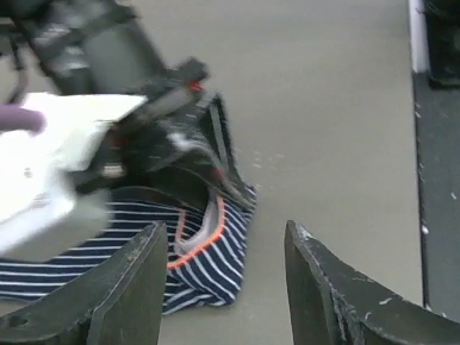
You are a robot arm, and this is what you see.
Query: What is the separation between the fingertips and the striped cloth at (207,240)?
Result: 12.9 cm
